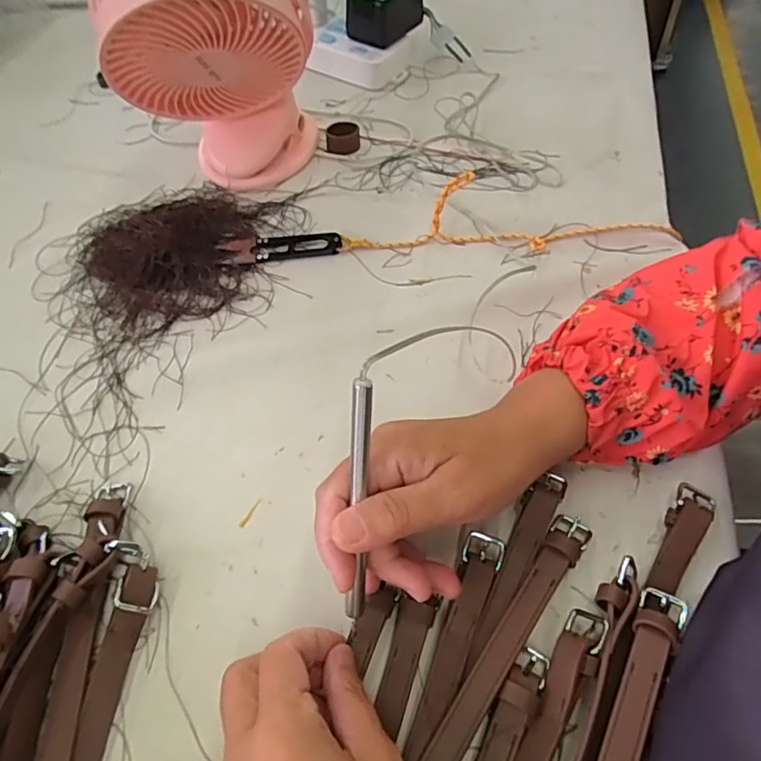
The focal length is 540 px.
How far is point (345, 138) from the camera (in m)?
0.478
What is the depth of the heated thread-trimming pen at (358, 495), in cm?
25.6
